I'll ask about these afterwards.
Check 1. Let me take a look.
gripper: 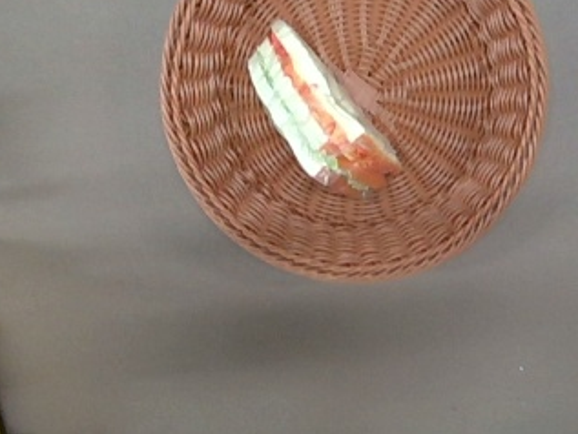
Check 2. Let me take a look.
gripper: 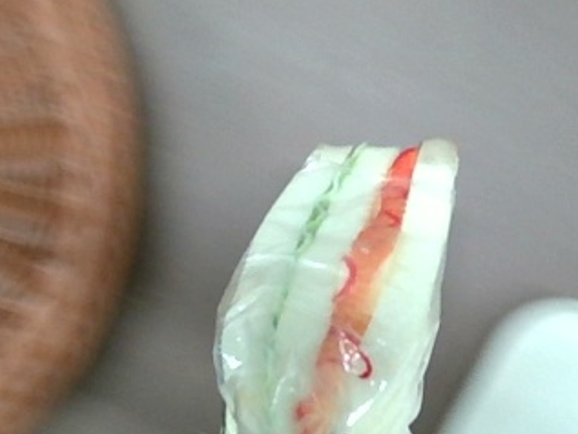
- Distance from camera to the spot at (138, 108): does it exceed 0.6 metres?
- no
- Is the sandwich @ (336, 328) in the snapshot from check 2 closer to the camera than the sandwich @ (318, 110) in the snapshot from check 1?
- yes
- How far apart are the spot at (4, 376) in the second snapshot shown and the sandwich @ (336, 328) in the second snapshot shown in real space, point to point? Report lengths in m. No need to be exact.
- 0.19 metres
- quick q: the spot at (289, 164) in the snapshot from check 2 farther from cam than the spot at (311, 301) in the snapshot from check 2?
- yes
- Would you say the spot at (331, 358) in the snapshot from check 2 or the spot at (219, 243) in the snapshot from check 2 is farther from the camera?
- the spot at (219, 243) in the snapshot from check 2
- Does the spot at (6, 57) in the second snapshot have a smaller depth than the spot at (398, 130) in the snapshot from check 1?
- yes
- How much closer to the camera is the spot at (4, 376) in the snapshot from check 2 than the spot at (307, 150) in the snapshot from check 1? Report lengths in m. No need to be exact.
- 0.19 metres
